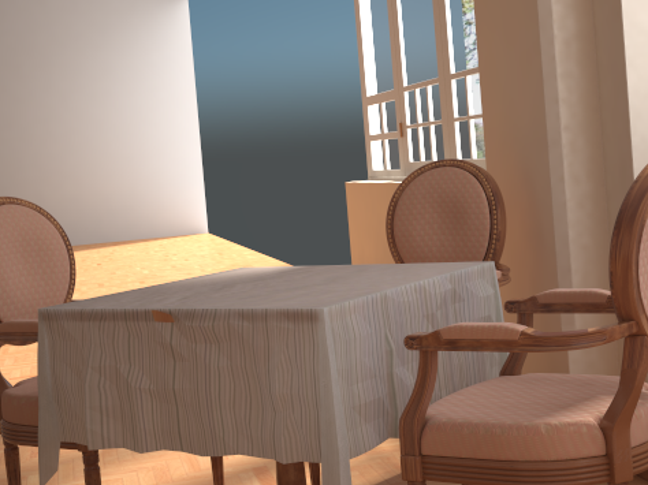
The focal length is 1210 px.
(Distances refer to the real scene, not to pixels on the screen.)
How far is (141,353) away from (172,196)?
15057 mm

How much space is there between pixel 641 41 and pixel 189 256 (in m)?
10.4

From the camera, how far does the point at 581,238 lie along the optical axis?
3431 mm

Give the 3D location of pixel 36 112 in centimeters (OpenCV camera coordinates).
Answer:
(-405, -183, 1707)

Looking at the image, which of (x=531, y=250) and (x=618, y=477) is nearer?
(x=618, y=477)

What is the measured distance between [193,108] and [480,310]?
1497 cm

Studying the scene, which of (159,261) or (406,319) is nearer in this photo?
(406,319)

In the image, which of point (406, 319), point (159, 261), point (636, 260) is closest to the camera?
point (636, 260)

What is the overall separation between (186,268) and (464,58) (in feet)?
21.5

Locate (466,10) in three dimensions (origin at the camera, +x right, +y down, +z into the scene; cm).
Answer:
(65, -106, 551)

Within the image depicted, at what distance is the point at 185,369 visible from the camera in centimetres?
254

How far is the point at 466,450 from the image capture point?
2.37 m

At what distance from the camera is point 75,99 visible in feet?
56.3

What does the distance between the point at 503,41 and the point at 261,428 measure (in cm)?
172

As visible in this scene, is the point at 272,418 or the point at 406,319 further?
the point at 406,319

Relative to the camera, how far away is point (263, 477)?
3.75 meters

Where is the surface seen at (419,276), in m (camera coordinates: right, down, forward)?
(0.22, 0.08, 2.77)

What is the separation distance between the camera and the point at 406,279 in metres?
2.73

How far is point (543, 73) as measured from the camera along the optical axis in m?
3.42

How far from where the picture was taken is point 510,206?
3.77 meters

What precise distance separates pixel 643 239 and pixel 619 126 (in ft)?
3.62

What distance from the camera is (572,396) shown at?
2506mm

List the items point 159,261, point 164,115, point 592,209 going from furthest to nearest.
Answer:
1. point 164,115
2. point 159,261
3. point 592,209
